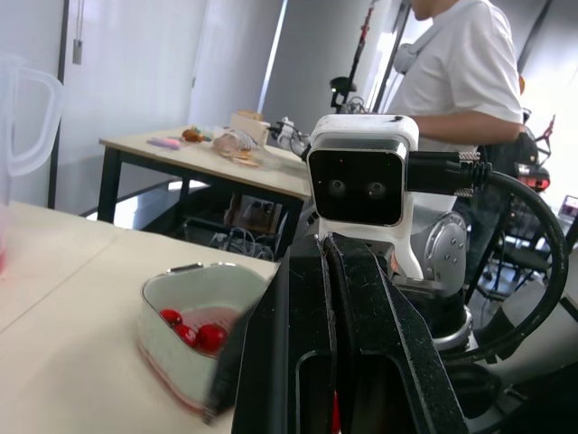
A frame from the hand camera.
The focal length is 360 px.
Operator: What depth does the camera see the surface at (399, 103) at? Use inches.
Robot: ~38.0 inches
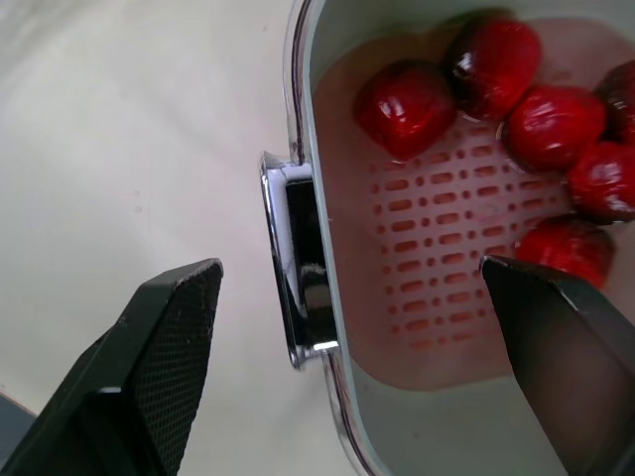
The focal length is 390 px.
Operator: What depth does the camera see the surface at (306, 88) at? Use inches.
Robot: ~3.4 inches
